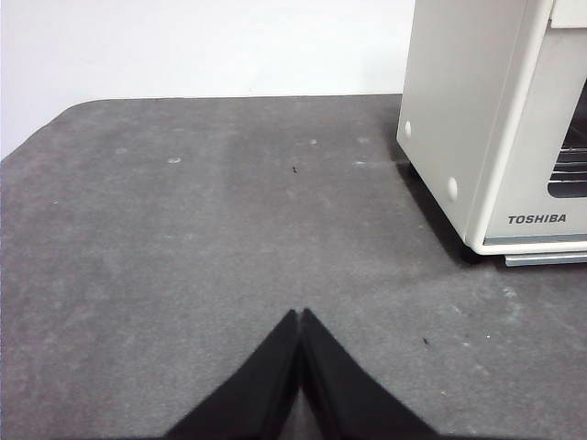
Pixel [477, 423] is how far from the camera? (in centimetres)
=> 22.1cm
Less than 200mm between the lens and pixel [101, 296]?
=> no
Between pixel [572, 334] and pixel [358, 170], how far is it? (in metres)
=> 0.263m
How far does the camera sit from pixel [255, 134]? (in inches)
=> 22.2in
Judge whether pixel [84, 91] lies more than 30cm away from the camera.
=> yes
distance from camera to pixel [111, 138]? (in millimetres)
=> 555mm
